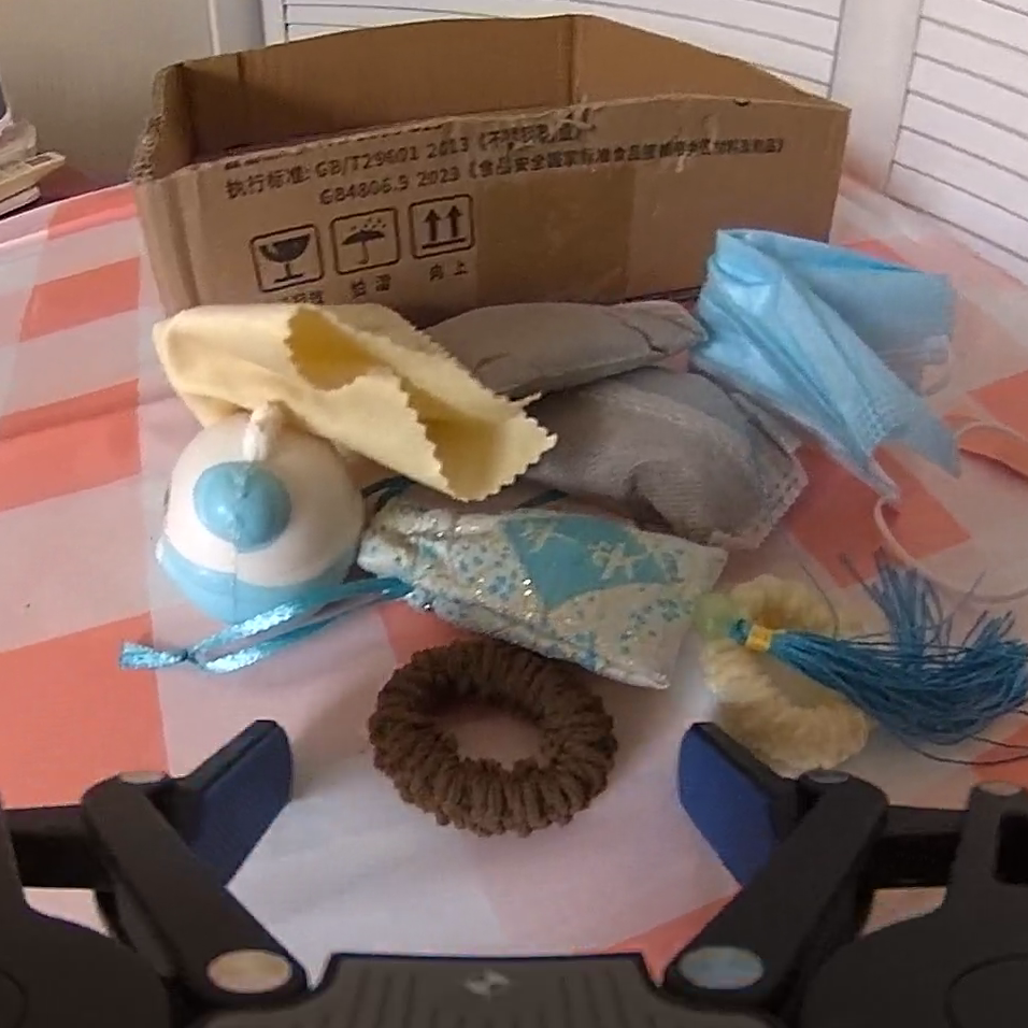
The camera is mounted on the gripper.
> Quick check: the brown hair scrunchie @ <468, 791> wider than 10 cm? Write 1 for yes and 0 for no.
0
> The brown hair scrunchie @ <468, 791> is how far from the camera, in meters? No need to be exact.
0.14 m
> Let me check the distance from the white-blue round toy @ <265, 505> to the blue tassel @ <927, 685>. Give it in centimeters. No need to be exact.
15 cm
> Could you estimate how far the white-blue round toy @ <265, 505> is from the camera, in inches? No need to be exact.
6 in
